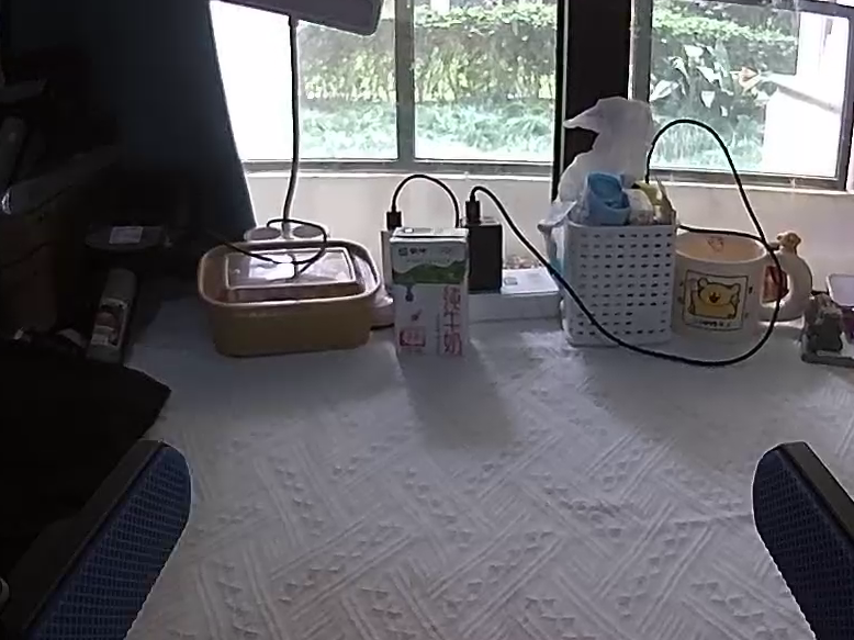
Prompt: Horizontal centring check: should the white basket at (615, 282) move left or right, with the camera held still? Answer in JSON.
Response: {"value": "left"}

Prompt: Given a 10cm finger opening, is the milk carton at (434, 303) too wide? Answer in JSON.
Response: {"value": false}

Prompt: Would a person carrying the white basket at (615, 282) over to the milk carton at (434, 303) have to move it toward the right or the left side of the photo? Answer in JSON.
Response: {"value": "left"}

Prompt: In terms of the image's left and right, which way does the mug go to reach the milk carton at (434, 303)? Answer in JSON.
Response: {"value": "left"}

